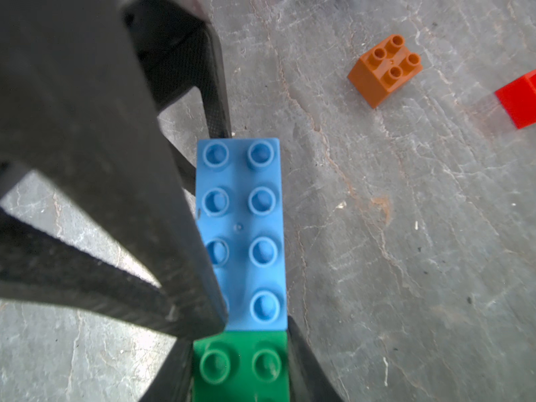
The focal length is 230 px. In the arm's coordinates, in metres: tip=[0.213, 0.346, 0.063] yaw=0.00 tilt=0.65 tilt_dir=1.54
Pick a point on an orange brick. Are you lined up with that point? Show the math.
Orange brick: pixel (387, 66)
Going straight down, the gripper lands at: (240, 328)
Error right in the image ≈ 0.101 m
Error up in the image ≈ 0.147 m
Image right, in the arm's axes = (cos(yaw), sin(yaw)) = (cos(0.00), sin(0.00)) = (1.000, 0.000)
Image up, in the arm's axes = (-sin(yaw), cos(yaw)) = (0.000, 1.000)
Move = error right × image right + error up × image up = 0.101 × (1.000, 0.000) + 0.147 × (0.000, 1.000) = (0.101, 0.147) m
Goal = tip + move = (0.213, 0.346) + (0.101, 0.147) = (0.314, 0.493) m
Length of the move = √(0.101² + 0.147²) = 0.178 m
Lined up (within 0.02 m)? 0.178 ≥ 0.02, so no
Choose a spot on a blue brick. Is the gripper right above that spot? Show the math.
Blue brick: pixel (239, 198)
Going straight down, the gripper lands at: (240, 328)
Error right in the image ≈ -0.002 m
Error up in the image ≈ 0.048 m
Image right, in the arm's axes = (cos(yaw), sin(yaw)) = (cos(0.00), sin(0.00)) = (1.000, 0.000)
Image up, in the arm's axes = (-sin(yaw), cos(yaw)) = (0.000, 1.000)
Move = error right × image right + error up × image up = -0.002 × (1.000, 0.000) + 0.048 × (0.000, 1.000) = (-0.002, 0.048) m
Goal = tip + move = (0.213, 0.346) + (-0.002, 0.048) = (0.211, 0.394) m
Length of the move = √((-0.002)² + 0.048²) = 0.048 m
Lined up (within 0.02 m)? 0.048 ≥ 0.02, so no
